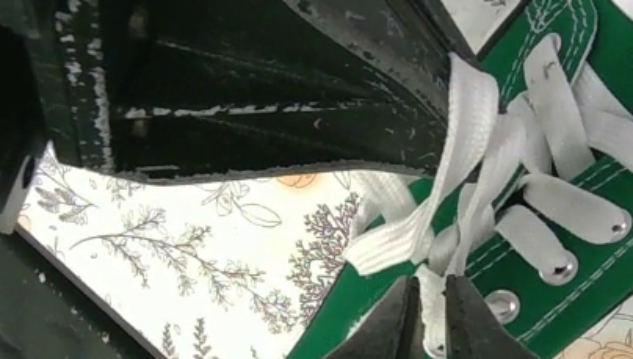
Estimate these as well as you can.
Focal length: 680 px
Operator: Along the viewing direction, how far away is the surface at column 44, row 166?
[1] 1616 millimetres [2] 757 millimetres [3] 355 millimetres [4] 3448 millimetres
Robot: 3
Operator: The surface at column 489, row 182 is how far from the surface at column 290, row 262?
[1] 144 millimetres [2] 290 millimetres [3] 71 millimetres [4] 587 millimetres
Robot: 1
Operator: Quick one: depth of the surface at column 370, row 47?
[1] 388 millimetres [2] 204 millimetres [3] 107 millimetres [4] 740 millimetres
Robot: 3
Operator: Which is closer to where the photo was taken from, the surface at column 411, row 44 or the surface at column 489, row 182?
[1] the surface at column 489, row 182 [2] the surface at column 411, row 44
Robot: 2
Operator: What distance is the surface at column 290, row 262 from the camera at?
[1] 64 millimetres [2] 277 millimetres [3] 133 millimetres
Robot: 2
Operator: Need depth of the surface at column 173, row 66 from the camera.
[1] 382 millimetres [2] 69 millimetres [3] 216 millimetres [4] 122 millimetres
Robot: 4
